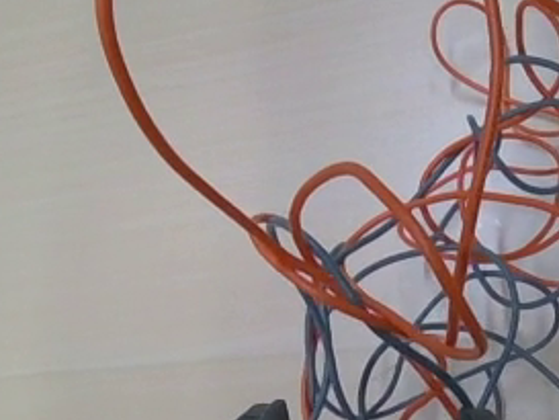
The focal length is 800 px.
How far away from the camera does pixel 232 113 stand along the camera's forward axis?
1.061ft

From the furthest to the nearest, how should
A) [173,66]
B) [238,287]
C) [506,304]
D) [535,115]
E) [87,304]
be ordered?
[173,66] → [87,304] → [238,287] → [535,115] → [506,304]

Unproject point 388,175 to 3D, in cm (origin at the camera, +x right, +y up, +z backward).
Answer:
(3.8, 1.2, -28.6)

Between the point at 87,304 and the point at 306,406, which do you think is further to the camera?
the point at 87,304

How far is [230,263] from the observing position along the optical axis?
0.980ft

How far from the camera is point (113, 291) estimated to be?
0.315m

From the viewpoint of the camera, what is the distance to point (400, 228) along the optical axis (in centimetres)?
27.5

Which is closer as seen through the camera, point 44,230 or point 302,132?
point 302,132

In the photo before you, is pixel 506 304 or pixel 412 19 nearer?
pixel 506 304

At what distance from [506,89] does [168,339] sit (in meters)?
0.149

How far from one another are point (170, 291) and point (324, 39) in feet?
0.367

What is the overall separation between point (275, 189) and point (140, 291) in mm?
64

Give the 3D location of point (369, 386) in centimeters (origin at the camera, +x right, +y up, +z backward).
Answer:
(2.9, -5.8, -25.9)

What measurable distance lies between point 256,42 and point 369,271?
110mm

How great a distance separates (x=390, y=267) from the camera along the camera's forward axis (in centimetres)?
27.2

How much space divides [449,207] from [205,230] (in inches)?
3.67

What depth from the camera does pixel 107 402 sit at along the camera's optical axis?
11.72 inches

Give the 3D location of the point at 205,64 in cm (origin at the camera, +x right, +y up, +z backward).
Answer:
(-2.8, 5.7, -33.8)

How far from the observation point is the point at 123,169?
1.099 ft

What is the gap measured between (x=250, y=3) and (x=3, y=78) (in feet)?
0.388

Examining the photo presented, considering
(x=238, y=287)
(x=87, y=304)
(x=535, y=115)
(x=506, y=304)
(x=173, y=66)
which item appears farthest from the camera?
(x=173, y=66)

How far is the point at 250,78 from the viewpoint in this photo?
326 millimetres

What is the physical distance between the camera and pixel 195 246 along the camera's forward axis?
0.308 meters
